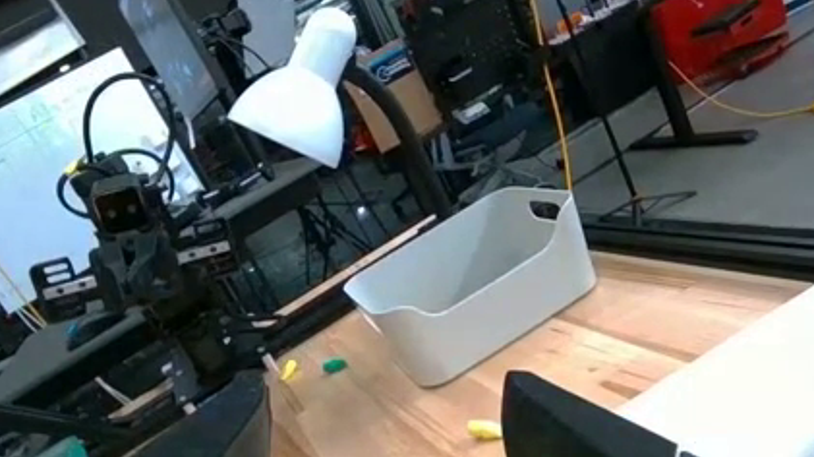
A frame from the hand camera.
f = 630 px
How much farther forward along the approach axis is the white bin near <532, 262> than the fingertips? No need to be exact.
38cm

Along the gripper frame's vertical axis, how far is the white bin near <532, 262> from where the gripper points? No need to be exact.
Down: 10cm

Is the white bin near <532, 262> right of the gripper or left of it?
Right

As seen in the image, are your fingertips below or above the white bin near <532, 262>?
Below

